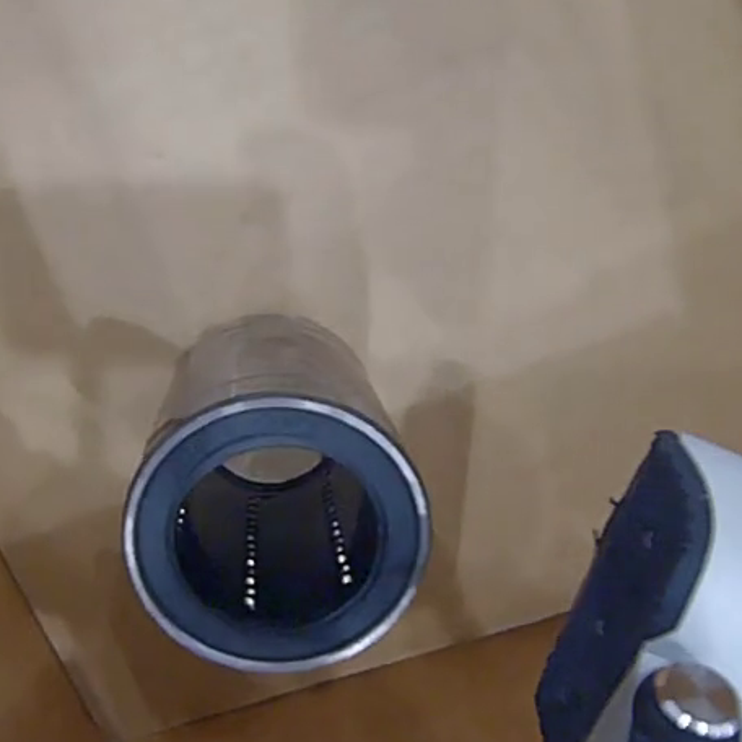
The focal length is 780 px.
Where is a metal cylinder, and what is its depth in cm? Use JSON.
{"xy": [275, 532], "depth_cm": 16.4}
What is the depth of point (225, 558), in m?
0.149
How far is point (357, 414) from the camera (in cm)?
12.1
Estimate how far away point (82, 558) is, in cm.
20.1
